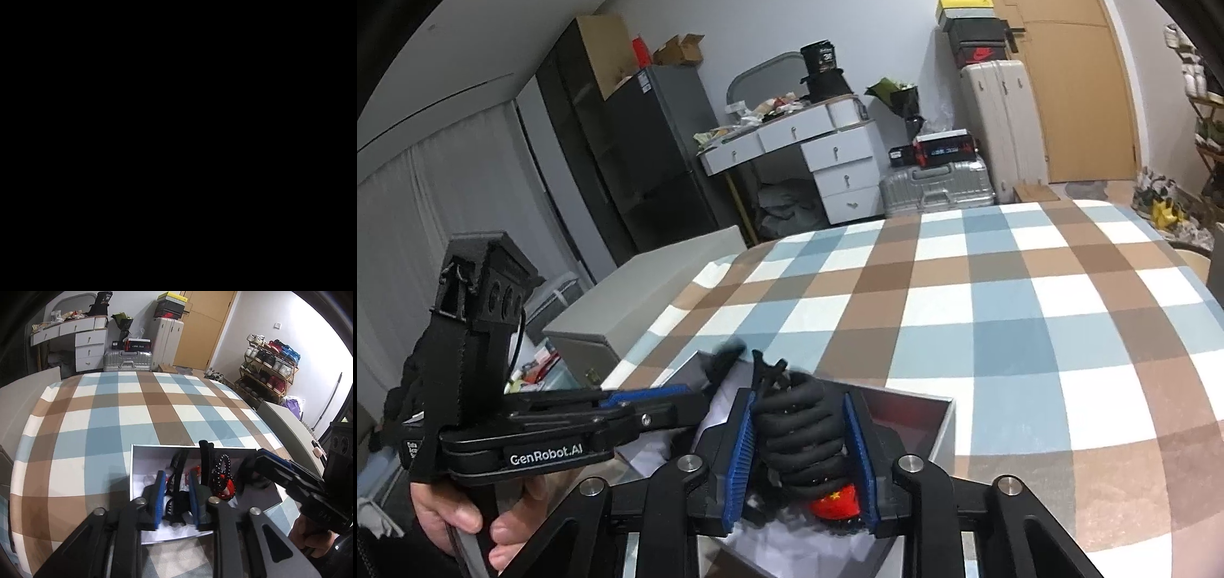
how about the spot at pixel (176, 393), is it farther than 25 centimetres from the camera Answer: yes
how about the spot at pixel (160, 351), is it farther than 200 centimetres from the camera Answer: no
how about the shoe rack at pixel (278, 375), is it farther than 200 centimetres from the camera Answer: no
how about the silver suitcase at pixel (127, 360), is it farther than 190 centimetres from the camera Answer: no
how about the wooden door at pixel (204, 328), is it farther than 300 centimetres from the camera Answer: no
